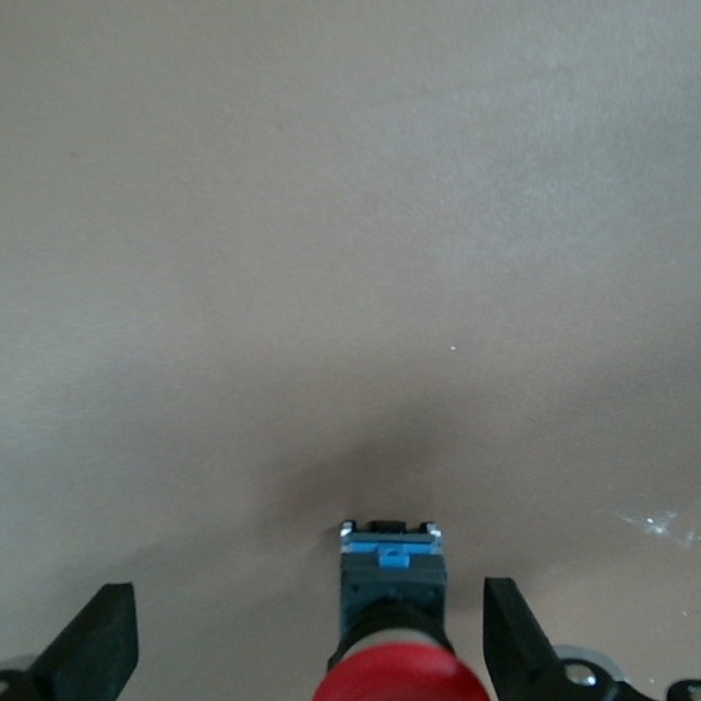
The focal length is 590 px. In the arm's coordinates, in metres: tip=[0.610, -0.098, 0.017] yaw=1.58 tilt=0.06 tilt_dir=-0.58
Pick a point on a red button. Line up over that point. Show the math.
Red button: pixel (394, 685)
Where the gripper would land: (321, 549)
Offset right in the picture ≈ 0.021 m
Offset up in the picture ≈ 0.005 m, ignoring height (the point only appears below the landing spot because of the viewpoint)
Picture right, in the arm's axes = (cos(yaw), sin(yaw)) = (cos(1.58), sin(1.58)) = (-0.009, 1.000)
Picture up, in the arm's axes = (-sin(yaw), cos(yaw)) = (-1.000, -0.009)
Move = offset right · picture right + offset up · picture up = 0.021 · (-0.009, 1.000) + 0.005 · (-1.000, -0.009) = (-0.005, 0.021) m
Target = tip + move = (0.610, -0.098) + (-0.005, 0.021) = (0.605, -0.077) m
Distance to move = √((-0.005)² + 0.021²) = 0.022 m
Lined up before the move (within 0.02 m)? 0.022 ≥ 0.02, so no
